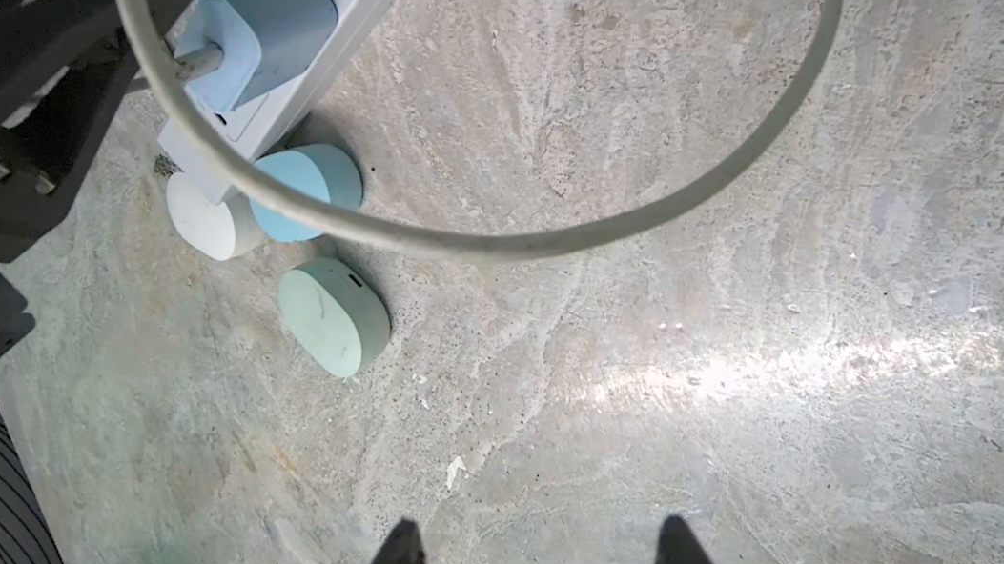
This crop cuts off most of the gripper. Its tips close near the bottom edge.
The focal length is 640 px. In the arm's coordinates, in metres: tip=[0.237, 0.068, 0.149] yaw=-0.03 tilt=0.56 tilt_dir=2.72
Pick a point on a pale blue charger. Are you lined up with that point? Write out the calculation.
Pale blue charger: at (314, 168)
Spot straight below the gripper: (750, 241)
Offset right in the image ~ -0.183 m
Offset up in the image ~ 0.007 m
Image right, in the arm's axes = (cos(yaw), sin(yaw)) = (cos(-0.03), sin(-0.03)) = (1.000, -0.030)
Image up, in the arm's axes = (-sin(yaw), cos(yaw)) = (0.030, 1.000)
Move = offset right * image right + offset up * image up = -0.183 * (1.000, -0.030) + 0.007 * (0.030, 1.000) = (-0.183, 0.012) m
Goal = tip + move = (0.237, 0.068) + (-0.183, 0.012) = (0.054, 0.080) m
Distance to move = sqrt((-0.183)**2 + 0.012**2) = 0.183 m
Lined up (within 0.02 m)? 0.183 >= 0.02, so no
